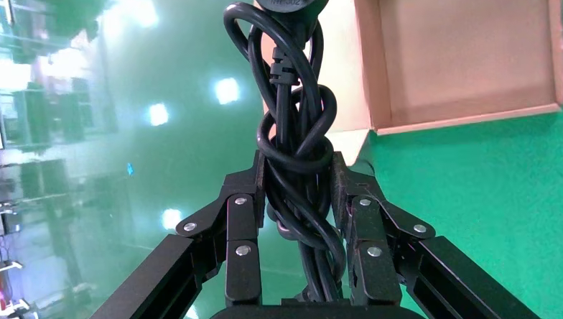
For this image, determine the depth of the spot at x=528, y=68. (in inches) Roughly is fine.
13 inches
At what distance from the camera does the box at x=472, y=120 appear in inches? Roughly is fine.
13 inches
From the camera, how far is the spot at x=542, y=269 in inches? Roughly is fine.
13 inches
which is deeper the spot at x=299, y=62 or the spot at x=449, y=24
the spot at x=449, y=24
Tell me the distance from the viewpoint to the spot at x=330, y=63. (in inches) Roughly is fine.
17 inches
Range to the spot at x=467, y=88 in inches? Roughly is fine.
14 inches
